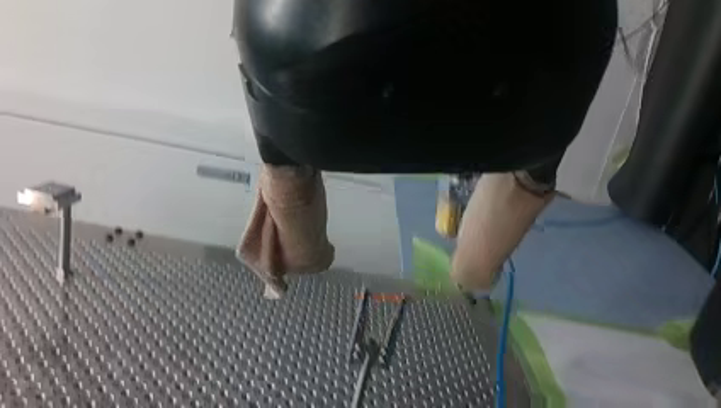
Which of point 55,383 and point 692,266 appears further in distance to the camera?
point 692,266

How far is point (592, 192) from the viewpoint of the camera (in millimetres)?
1472

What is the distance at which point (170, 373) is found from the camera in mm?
485

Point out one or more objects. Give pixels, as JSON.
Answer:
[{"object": "cable", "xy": [504, 339]}]

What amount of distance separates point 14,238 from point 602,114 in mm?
1348

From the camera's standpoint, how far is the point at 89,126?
115.0 cm

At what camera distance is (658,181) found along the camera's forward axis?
1160 mm

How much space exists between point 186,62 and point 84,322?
38.58 inches

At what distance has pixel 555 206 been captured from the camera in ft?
3.994

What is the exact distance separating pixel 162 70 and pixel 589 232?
3.672ft

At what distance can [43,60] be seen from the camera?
4.331ft

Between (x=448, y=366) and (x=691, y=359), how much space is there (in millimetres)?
426

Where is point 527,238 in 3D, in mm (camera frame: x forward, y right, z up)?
(1043, 326, -38)

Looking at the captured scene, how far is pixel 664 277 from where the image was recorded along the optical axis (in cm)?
100.3

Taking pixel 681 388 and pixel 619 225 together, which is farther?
pixel 619 225

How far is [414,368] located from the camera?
57.5cm

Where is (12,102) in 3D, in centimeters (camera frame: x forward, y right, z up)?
(118.7, -81.2, 26.9)

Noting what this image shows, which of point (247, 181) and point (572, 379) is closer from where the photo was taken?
point (572, 379)
